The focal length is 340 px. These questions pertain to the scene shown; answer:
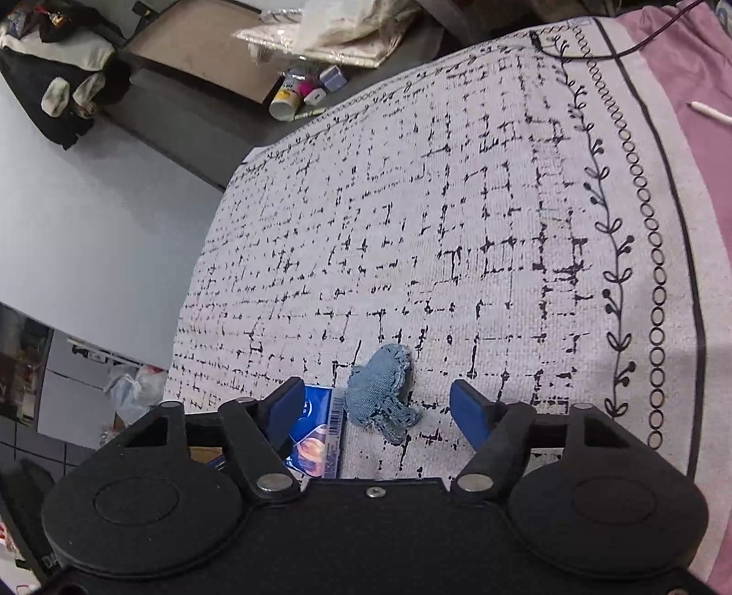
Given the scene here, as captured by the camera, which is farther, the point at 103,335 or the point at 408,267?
the point at 103,335

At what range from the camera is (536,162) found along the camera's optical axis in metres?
0.212

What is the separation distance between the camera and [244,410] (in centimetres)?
8.8

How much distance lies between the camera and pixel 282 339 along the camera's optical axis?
0.326 meters

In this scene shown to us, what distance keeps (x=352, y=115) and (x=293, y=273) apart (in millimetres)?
225

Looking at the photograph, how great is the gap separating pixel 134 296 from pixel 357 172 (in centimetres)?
129.8

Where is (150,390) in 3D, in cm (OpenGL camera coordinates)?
(-98.0, -38.5, -121.8)

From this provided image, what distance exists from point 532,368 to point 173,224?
5.176 feet

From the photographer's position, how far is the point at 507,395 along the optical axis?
0.565 ft

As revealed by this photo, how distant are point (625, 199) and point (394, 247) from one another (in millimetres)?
180

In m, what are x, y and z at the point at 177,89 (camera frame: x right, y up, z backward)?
(-0.434, 0.463, -0.547)

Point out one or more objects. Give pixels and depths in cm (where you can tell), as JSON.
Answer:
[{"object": "tissue pack", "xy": [316, 435], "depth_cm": 22.9}, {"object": "pink sheet", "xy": [705, 92]}]

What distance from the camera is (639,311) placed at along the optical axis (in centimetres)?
14.3

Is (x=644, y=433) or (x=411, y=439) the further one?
(x=411, y=439)

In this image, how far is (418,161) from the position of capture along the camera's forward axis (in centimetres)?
29.2

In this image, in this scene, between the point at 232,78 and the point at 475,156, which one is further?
the point at 232,78

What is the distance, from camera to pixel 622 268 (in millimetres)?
155

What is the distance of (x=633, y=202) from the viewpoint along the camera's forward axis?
16.2 centimetres
